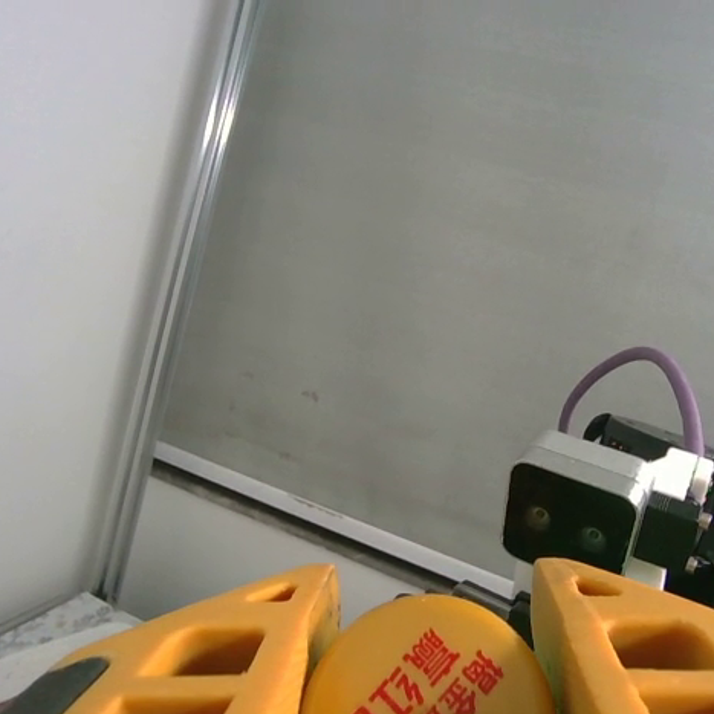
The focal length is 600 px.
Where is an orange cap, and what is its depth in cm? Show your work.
Position in the image: (425, 681)
Edge pixels: (320, 663), (537, 663)
Apparent size = 537 - 320 = 217 px
Physical size ≈ 2.6 cm
Depth = focal length × physical size / apparent size = 600 × 2.6 / 217 = 7.2 cm
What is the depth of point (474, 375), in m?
0.822
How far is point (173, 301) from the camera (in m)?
0.880
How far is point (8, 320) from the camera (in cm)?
69.0
